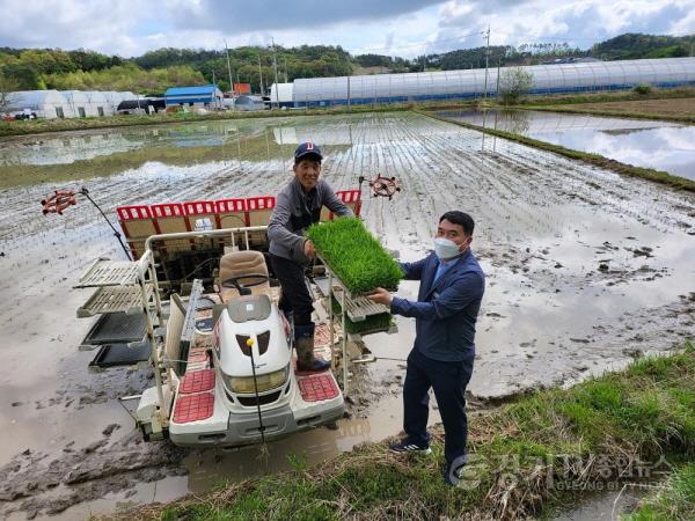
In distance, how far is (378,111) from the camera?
4759 cm

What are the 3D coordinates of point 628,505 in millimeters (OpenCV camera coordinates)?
(1851, 1614, 2980)

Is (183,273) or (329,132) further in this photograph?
(329,132)

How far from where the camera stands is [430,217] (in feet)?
34.0

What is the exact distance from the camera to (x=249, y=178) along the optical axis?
15250 mm

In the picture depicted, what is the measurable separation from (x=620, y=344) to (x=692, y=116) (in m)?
29.1

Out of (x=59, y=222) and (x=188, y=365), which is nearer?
(x=188, y=365)

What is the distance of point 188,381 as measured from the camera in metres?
3.81

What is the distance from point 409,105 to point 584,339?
47177mm

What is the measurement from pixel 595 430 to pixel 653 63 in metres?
69.7

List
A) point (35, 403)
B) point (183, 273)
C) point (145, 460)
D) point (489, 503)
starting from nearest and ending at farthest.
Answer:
point (489, 503), point (145, 460), point (35, 403), point (183, 273)

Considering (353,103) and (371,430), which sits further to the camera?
(353,103)

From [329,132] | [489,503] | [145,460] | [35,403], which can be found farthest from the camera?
[329,132]

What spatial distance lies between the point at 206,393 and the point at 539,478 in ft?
8.24

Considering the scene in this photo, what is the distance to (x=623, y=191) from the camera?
472 inches

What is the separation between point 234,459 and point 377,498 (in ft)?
4.33

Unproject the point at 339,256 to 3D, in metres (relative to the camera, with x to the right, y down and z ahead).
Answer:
(-0.05, -0.03, 3.28)

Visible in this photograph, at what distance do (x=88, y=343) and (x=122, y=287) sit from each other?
567mm

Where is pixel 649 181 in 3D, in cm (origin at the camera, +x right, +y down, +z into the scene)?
(876, -230, 1313)

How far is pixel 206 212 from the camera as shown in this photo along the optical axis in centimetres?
688

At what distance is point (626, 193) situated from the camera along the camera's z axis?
1174 centimetres

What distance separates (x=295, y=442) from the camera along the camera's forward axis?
3818 mm

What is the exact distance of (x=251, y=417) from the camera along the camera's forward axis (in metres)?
3.19
